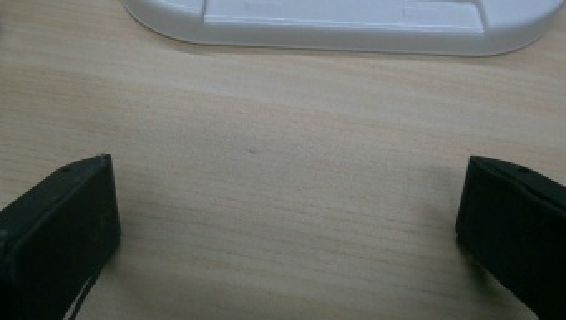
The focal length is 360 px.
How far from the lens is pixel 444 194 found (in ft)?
0.351

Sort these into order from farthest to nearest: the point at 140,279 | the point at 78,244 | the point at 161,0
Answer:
1. the point at 161,0
2. the point at 140,279
3. the point at 78,244

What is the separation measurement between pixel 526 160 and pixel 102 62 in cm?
14.0

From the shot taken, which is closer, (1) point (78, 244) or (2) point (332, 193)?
(1) point (78, 244)

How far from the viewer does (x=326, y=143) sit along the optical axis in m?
0.111

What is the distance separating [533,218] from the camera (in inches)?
2.72

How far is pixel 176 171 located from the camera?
0.104m

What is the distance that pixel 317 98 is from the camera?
11.8cm

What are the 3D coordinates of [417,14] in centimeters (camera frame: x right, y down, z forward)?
(4.5, -4.9, 12.3)

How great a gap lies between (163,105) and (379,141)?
0.069m

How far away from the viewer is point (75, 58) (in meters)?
0.119

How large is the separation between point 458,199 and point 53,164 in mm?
118

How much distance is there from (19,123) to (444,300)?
0.133 m

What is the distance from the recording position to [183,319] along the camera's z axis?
0.088 metres

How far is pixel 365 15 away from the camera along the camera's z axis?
0.121 metres

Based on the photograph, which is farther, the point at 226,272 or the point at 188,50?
the point at 188,50

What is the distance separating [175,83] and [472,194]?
0.298 ft

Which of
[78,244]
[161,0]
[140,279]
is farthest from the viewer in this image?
[161,0]

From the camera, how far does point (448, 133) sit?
11.6 centimetres

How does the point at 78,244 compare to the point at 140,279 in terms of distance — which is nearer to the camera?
the point at 78,244

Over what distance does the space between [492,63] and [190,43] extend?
0.347 ft

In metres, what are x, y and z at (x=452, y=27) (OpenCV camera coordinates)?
(0.056, -0.044, 0.121)

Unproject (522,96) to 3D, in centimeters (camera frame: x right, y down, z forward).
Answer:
(7.9, -2.1, 12.4)
